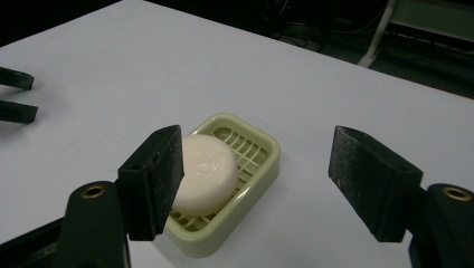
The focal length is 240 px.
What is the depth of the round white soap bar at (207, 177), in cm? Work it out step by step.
Real size ~ 6.4 cm
Endpoints: (202, 215), (213, 136)
Apparent size = sqrt((213 - 202)**2 + (215 - 136)**2) = 80 px
Depth = focal length * real size / apparent size = 240 * 6.4 / 80 = 19.2 cm
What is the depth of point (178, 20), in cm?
48.0
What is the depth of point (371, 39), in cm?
161.5
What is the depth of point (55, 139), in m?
0.285
